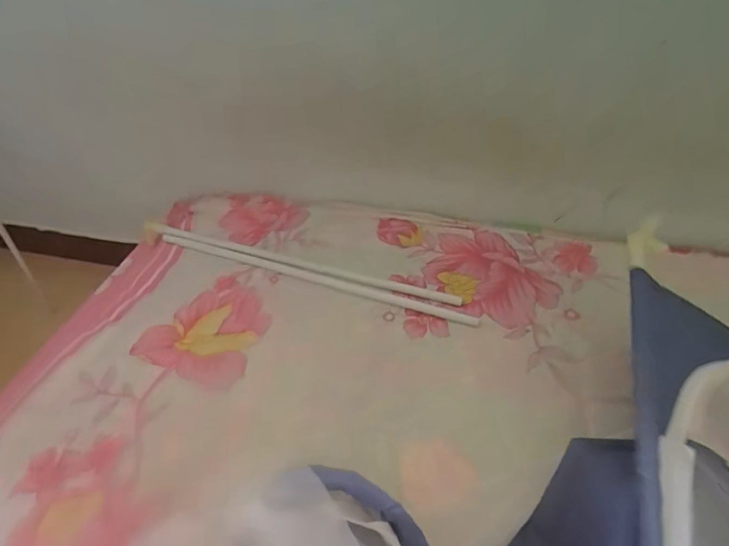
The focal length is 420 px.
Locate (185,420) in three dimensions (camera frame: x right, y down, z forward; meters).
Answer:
(-0.228, 0.189, 0.531)

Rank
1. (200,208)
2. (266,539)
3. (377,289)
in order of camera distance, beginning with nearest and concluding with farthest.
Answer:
(266,539) → (377,289) → (200,208)

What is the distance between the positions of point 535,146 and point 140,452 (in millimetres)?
696

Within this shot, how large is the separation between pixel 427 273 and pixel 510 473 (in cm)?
33.2

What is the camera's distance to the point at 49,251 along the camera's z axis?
1.26 meters

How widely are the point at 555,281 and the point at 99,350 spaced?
726 millimetres

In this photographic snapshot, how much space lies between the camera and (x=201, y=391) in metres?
0.56

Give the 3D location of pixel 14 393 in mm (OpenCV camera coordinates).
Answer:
(-500, 173, 595)

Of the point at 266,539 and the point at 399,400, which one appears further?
the point at 399,400

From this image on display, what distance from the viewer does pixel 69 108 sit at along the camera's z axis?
858 millimetres

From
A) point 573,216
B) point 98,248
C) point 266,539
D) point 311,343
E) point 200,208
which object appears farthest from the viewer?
point 98,248

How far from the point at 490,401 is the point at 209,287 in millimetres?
476

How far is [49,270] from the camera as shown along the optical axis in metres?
1.26

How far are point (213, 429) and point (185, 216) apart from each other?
20.12 inches

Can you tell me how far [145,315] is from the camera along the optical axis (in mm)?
662

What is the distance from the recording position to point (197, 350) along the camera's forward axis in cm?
61.5

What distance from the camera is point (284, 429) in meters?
0.52

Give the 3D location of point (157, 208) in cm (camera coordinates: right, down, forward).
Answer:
(-52.1, -16.2, 105.0)

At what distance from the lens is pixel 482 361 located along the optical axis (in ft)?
1.90

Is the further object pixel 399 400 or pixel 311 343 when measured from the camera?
pixel 311 343

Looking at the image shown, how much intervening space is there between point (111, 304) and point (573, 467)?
0.71m

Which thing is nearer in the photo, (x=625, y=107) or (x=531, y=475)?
(x=531, y=475)

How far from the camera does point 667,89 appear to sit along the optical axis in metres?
0.62
